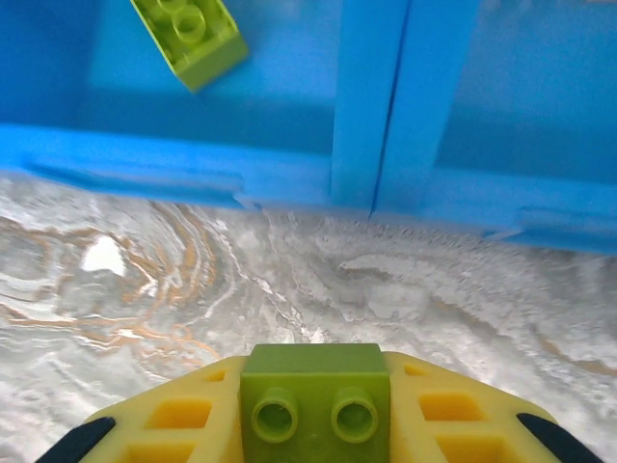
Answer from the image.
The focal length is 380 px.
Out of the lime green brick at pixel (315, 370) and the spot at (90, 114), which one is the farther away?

spot at (90, 114)

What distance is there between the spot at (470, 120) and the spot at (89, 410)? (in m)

0.209

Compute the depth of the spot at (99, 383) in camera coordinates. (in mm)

167

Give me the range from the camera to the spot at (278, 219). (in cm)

16.6

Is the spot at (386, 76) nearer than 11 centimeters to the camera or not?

yes

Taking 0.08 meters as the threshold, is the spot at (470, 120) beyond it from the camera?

yes

